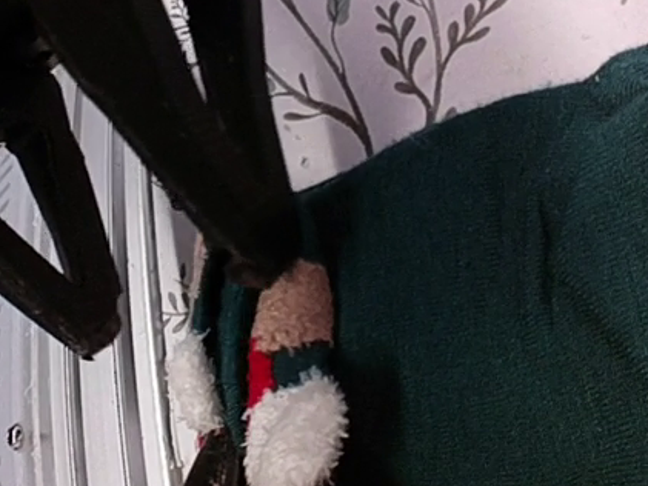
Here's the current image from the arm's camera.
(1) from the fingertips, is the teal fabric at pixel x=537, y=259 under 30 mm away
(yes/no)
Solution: no
